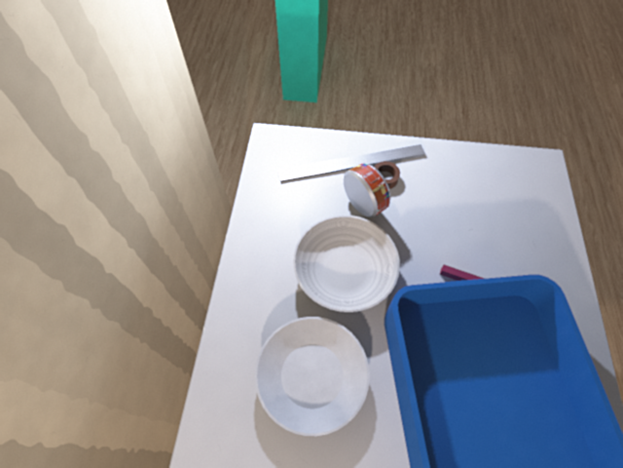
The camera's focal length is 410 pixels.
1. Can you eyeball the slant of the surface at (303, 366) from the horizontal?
0 degrees.
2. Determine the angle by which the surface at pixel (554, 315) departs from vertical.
0 degrees.
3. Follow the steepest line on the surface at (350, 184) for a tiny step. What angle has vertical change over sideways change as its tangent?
90 degrees.
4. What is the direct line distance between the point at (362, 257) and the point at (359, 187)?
4 inches.
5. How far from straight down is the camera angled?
29 degrees.
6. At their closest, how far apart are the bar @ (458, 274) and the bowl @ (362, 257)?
3 inches.
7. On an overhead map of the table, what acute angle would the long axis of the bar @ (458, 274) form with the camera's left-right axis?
22 degrees.
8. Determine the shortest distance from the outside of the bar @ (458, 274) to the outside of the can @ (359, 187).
5 inches.
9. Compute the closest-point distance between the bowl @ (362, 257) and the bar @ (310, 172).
4 inches.
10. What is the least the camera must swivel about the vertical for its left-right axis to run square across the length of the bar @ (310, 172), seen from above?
77 degrees.
